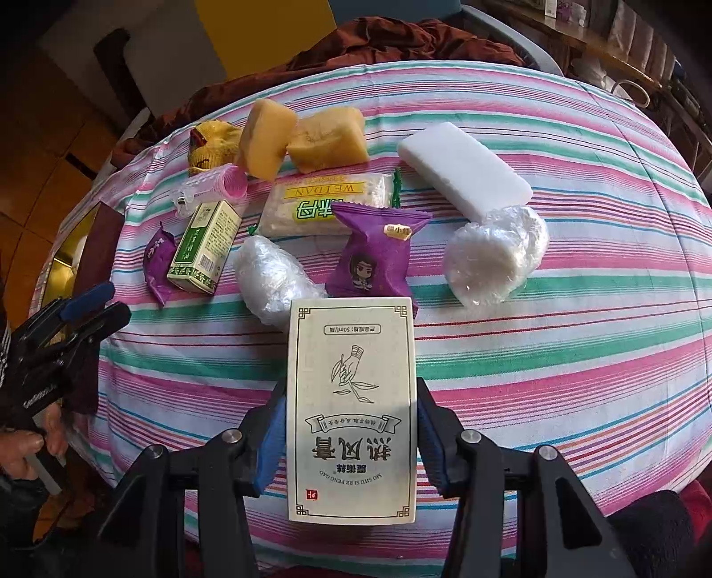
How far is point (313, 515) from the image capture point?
0.275ft

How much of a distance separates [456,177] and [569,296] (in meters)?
0.11

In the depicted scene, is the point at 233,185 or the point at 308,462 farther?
the point at 233,185

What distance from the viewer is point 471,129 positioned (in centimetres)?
19.5

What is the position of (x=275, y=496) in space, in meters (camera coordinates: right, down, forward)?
(-0.048, 0.121, 0.143)

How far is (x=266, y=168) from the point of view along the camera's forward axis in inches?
7.79

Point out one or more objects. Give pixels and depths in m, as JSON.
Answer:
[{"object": "box", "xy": [352, 400], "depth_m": 0.100}]

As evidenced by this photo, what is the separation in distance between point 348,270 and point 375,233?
0.085 ft

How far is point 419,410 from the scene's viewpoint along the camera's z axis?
0.10 metres

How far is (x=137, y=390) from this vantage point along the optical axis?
191mm

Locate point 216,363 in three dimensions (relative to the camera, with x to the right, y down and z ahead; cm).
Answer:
(-9.8, 3.9, 18.1)

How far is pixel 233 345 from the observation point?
0.598ft

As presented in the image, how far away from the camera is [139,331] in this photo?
210mm

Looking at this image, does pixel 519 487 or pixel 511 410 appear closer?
pixel 519 487

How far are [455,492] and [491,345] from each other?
0.10m

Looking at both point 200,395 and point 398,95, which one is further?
point 398,95

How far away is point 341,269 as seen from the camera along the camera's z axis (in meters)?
0.15

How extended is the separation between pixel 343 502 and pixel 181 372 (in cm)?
16.7
